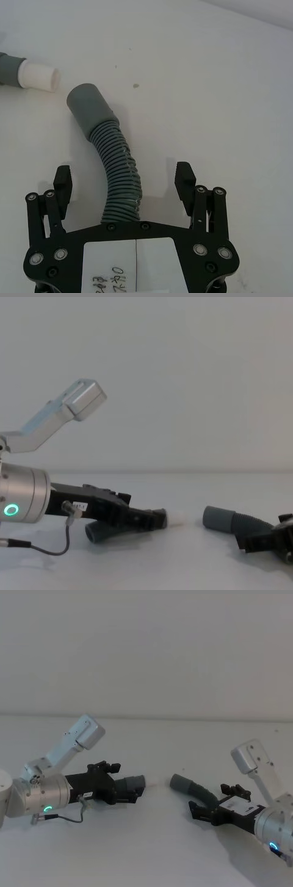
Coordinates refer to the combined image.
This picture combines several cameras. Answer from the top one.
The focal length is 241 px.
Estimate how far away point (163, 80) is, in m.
0.202
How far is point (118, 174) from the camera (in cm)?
15.5
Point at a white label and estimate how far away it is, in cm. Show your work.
Location: (135, 262)
Edge pixels: (83, 265), (180, 265)
Apparent span = 180 - 83 = 97 px
Actual span ≈ 3.9 cm
Depth = focal length × actual span / apparent span = 241 × 3.9 / 97 = 9.7 cm
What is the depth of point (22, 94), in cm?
19.2
